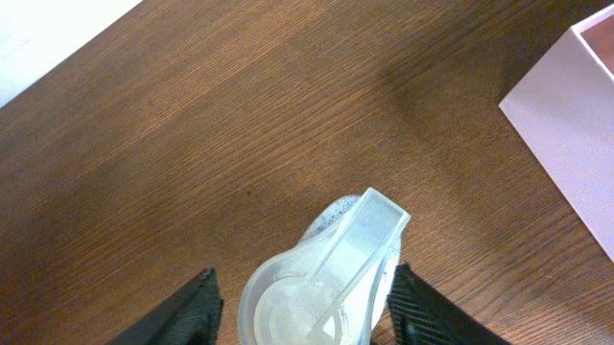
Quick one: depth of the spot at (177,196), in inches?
11.3 inches
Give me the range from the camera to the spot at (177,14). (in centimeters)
32.7 centimeters
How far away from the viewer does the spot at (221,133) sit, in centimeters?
28.7 centimeters
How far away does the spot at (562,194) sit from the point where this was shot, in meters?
0.206 meters
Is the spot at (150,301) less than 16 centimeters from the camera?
no
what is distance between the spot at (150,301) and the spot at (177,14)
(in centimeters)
28.7 centimeters
